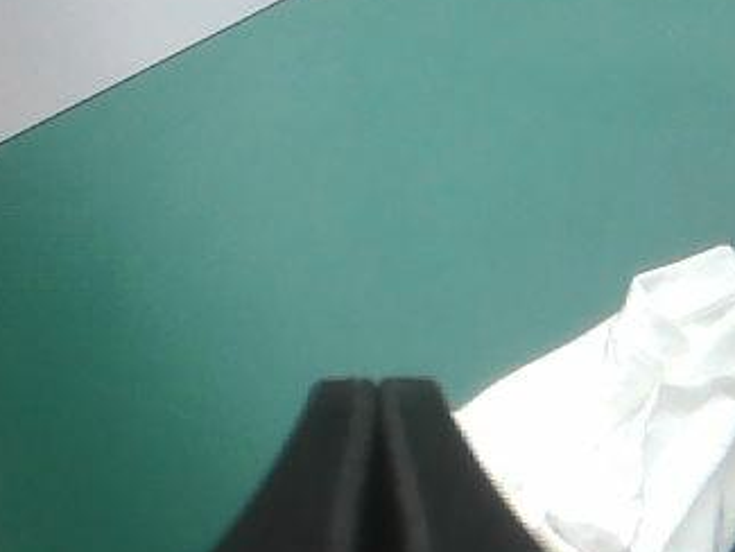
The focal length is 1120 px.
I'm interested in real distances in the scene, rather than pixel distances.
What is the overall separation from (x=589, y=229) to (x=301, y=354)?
166 millimetres

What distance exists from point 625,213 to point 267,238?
0.197m

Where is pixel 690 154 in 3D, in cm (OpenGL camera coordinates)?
(17.7, 6.6, -60.9)

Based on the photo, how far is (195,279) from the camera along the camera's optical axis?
62.4 centimetres

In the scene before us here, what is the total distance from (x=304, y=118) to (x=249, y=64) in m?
0.062

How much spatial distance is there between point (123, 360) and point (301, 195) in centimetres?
13.4

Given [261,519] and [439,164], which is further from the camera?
[439,164]

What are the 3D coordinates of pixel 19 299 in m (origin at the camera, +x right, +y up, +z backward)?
(-0.196, -0.013, -0.637)

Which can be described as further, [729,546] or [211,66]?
[211,66]

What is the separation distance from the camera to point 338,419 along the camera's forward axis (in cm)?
10.6

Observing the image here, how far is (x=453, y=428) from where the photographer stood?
0.103 meters

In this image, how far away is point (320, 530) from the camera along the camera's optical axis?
0.288 feet

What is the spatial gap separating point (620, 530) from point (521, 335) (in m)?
0.116

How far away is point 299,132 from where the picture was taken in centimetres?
66.6

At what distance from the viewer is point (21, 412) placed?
0.599 meters

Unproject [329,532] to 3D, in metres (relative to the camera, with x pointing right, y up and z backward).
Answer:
(-0.003, -0.019, -0.087)

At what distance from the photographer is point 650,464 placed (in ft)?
1.655

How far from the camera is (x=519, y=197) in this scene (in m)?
0.614

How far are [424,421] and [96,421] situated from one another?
508 millimetres

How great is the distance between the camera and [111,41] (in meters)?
1.884

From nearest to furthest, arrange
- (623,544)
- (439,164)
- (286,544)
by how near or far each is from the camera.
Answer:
(286,544) < (623,544) < (439,164)

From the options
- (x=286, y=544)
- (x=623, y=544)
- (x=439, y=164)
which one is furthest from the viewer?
(x=439, y=164)

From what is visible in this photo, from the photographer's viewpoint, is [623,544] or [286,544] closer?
[286,544]
